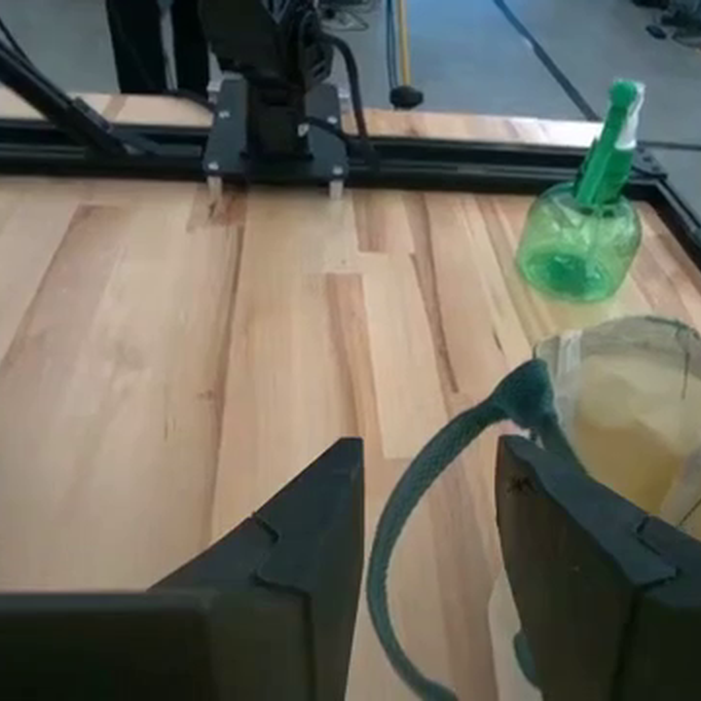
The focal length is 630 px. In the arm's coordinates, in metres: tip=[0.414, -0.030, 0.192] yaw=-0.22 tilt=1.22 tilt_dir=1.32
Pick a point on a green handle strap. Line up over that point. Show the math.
Green handle strap: at (520, 402)
Going straight down, the gripper lands: below the picture
Error right in the picture ≈ 0.044 m
Error up in the picture ≈ 0.081 m
Picture right, in the arm's axes = (cos(yaw), sin(yaw)) = (cos(-0.22), sin(-0.22)) = (0.976, -0.218)
Picture up, in the arm's axes = (-sin(yaw), cos(yaw)) = (0.218, 0.976)
Move = error right * picture right + error up * picture up = 0.044 * (0.976, -0.218) + 0.081 * (0.218, 0.976) = (0.061, 0.069) m
Target = tip + move = (0.414, -0.030) + (0.061, 0.069) = (0.475, 0.039) m
Length of the move = sqrt(0.061^2 + 0.069^2) = 0.092 m
Lined up before moving (within 0.02 m)? 0.092 >= 0.02, so no
